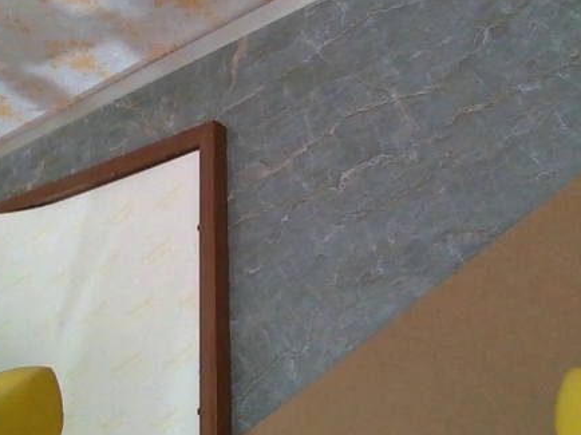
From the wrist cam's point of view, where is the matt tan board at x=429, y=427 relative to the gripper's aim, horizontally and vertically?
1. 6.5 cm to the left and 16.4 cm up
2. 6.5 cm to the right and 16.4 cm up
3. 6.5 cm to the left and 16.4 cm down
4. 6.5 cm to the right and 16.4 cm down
4
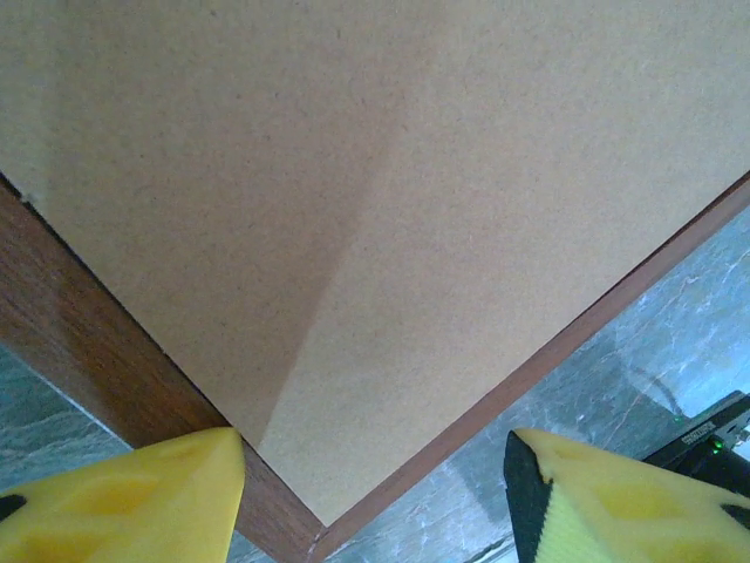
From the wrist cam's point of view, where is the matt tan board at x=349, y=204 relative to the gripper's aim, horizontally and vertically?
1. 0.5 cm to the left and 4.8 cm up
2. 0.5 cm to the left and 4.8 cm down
1
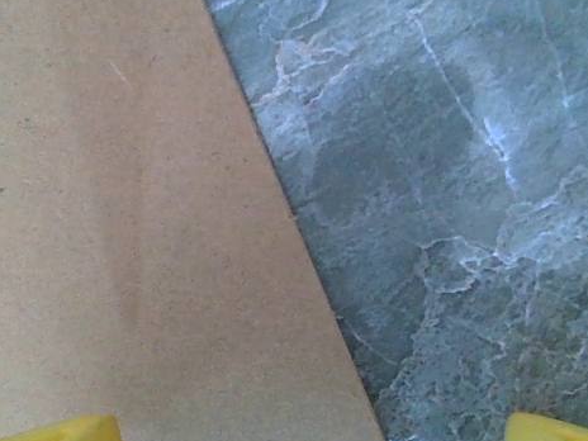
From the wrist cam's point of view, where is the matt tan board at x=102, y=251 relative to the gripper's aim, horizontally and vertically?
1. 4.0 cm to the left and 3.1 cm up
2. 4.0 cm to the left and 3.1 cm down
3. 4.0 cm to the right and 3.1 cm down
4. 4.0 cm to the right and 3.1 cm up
1
